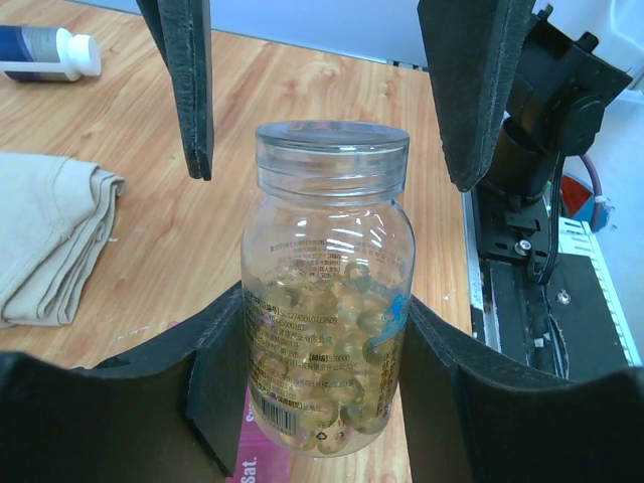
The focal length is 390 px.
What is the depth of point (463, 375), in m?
0.073
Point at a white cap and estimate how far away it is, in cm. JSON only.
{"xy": [85, 55], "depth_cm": 40.4}
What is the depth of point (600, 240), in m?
0.370
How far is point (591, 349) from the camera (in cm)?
29.0
